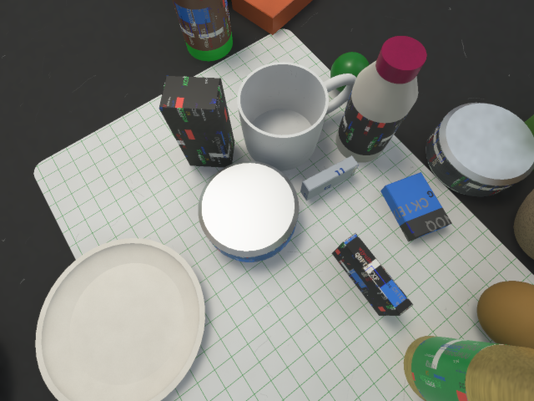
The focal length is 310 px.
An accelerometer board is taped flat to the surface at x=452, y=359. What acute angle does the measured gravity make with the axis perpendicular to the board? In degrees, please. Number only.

90

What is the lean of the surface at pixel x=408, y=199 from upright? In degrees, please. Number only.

90

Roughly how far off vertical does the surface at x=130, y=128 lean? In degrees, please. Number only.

90

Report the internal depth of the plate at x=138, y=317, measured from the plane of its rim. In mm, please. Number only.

11

